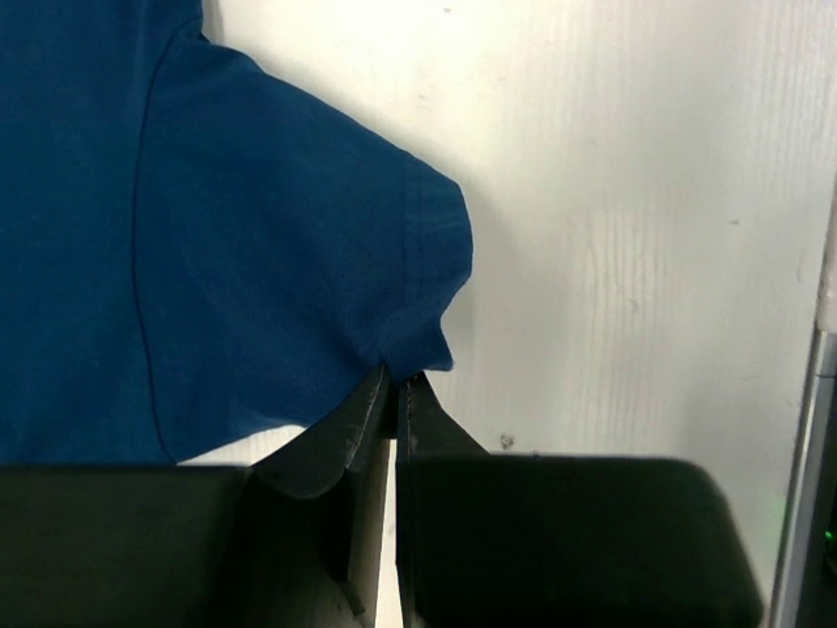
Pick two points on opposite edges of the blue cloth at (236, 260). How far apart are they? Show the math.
Physical size ~ 17.6 cm
Edge pixels: (236, 51), (236, 438)
Size in pixels = 438 - 51 = 387 px
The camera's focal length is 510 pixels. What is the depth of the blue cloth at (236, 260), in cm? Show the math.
Distance = focal length * physical size / size in pixels = 510 * 17.6 / 387 = 23.2 cm
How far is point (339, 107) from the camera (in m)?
0.223
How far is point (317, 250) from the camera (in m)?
0.222
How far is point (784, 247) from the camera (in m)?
0.224
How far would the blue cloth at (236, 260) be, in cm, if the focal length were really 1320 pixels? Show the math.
Distance = focal length * physical size / size in pixels = 1320 * 17.6 / 387 = 60.0 cm
